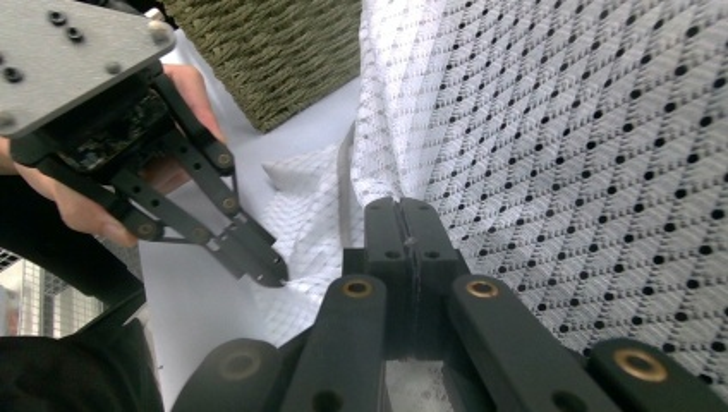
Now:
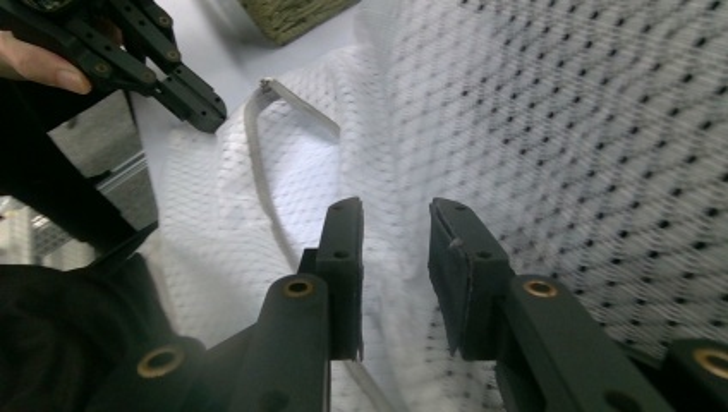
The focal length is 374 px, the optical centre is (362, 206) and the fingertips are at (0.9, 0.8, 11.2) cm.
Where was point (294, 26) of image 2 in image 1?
[277, 115]
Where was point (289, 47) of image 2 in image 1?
[273, 133]
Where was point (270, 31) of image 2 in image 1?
[255, 121]
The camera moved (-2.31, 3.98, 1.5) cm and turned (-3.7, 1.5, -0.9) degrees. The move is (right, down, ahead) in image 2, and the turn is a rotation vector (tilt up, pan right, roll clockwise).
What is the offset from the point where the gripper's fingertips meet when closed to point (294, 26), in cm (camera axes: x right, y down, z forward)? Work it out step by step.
Same point in image 1: (277, 115)
Lens distortion: small
Corrected for the turn = (277, 115) rotated by (3.7, -1.5, 0.9) degrees = (267, 87)
Shift in y = 87 - 26 = 61 px
Pixels from centre = 87 - 206 = -119 px
Depth = (focal length * move down - pixels from centre * move ahead) / shift = (374 * 3.98 - (-119) * 1.5) / 61 = (1488.52 - (-178.5)) / 61 = 1667.02 / 61 = 27.3 cm
Right of the camera = (x - centre x) * depth / focal length = (294 - 362) * 27.3 / 374 = -5.0 cm
Down from the camera = (y - centre y) * depth / focal length = (26 - 206) * 27.3 / 374 = -13.1 cm
From the fingertips = (right, down, depth) - fingertips = (-5.0, -13.1, 27.3) - (0.9, 0.8, 11.2) = (-5.9, -13.9, 16.1) cm
If I closed now, would that point be between the fingertips? no
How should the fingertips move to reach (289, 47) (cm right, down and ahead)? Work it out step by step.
Same point in image 1: (273, 133)
Lens distortion: small
Corrected for the turn = (273, 133) rotated by (3.7, -1.5, 0.9) degrees = (263, 105)
Shift in y = 105 - 47 = 58 px
Pixels from centre = 105 - 206 = -101 px
Depth = (focal length * move down - pixels from centre * move ahead) / shift = (374 * 3.98 - (-101) * 1.5) / 58 = (1488.52 - (-151.5)) / 58 = 1640.02 / 58 = 28.3 cm
Right of the camera ~ -5.6 cm
Down from the camera ~ -12.2 cm
From the fingertips = (right, down, depth) - fingertips = (-5.6, -12.2, 28.3) - (0.9, 0.8, 11.2) = (-6.5, -13.0, 17.1) cm
If I closed now, would that point be between the fingertips? no
